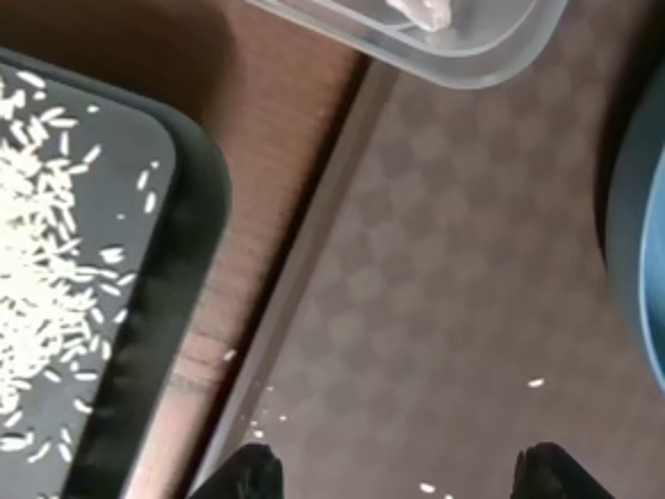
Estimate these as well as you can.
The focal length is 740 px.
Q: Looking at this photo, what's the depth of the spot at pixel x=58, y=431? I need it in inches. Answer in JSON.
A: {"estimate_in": 9.6}
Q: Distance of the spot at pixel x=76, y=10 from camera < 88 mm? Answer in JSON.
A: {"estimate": false}
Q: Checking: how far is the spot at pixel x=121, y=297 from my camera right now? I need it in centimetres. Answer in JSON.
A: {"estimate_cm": 23.5}
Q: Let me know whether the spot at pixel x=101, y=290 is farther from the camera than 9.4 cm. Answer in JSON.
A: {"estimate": true}
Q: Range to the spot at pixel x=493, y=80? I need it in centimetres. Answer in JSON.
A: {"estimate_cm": 14.3}
